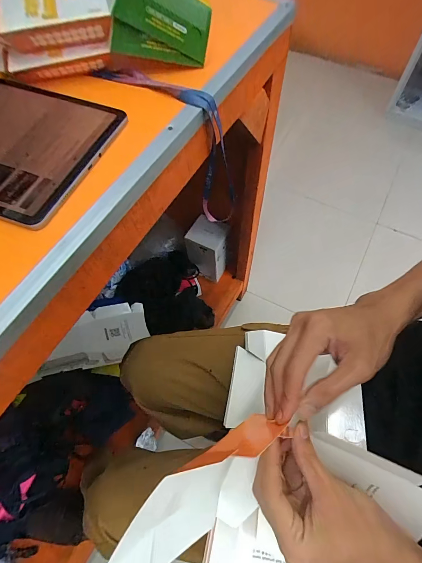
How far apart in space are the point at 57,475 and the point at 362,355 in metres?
0.812

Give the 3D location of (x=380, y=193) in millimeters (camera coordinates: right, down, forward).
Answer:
(937, -470, 1660)

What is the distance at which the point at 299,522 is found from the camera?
21.5 centimetres

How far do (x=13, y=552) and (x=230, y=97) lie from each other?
1027mm

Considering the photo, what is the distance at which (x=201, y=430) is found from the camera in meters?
0.448

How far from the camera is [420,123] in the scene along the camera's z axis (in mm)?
1515

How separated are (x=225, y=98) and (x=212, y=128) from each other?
0.121ft

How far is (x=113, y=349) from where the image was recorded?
846 mm

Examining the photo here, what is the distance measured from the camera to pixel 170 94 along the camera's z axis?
0.367m

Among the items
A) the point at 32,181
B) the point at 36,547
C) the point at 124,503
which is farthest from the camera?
the point at 36,547

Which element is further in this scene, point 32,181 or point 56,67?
point 56,67

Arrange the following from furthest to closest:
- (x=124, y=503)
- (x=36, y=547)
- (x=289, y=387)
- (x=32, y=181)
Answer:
1. (x=36, y=547)
2. (x=124, y=503)
3. (x=32, y=181)
4. (x=289, y=387)

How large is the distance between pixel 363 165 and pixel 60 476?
1.850 metres

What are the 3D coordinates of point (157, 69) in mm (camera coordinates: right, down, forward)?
(-61, -247, 386)

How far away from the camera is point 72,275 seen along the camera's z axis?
27.3 centimetres

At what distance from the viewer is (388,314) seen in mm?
272

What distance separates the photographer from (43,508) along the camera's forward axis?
0.696 m

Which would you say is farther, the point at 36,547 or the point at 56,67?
the point at 36,547

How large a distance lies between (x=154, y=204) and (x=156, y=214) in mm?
14

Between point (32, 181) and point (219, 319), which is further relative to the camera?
point (219, 319)

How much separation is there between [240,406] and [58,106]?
1.324 feet

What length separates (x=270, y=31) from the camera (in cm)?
43.9

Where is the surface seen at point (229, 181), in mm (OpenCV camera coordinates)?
(48, -235, 751)
